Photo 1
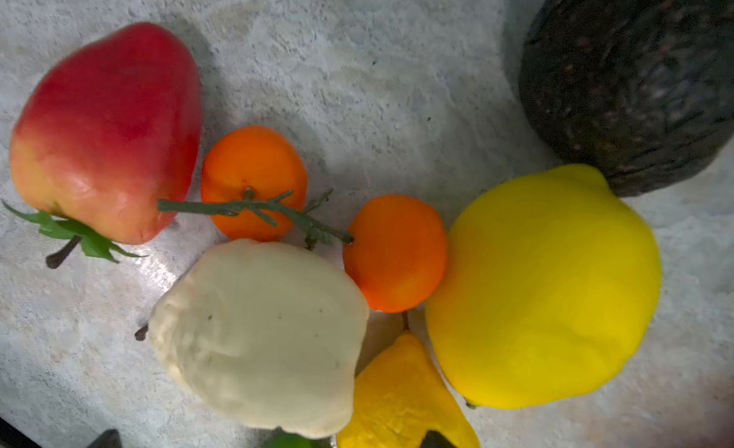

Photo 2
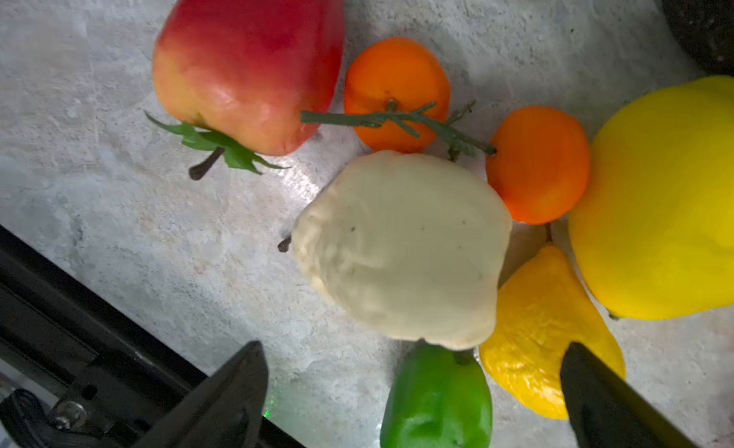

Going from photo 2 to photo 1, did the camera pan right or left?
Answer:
Right
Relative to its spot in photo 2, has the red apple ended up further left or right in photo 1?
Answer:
Left
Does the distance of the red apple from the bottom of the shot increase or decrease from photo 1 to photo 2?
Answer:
Increase
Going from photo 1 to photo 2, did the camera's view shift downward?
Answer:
Yes
